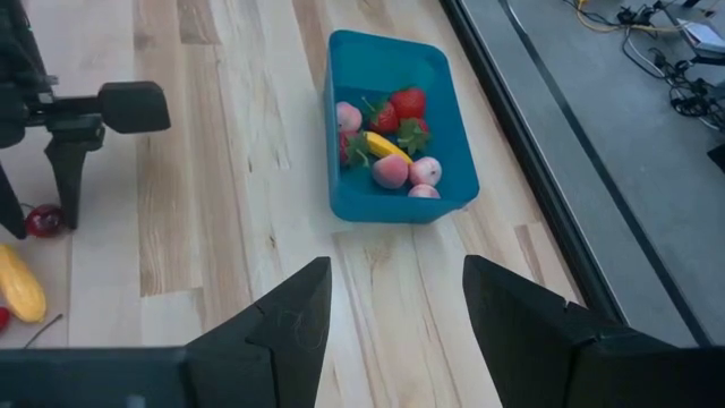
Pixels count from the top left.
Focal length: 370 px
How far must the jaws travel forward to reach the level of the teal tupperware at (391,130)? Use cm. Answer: 30.1
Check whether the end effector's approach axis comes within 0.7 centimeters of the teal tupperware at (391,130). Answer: Nope.
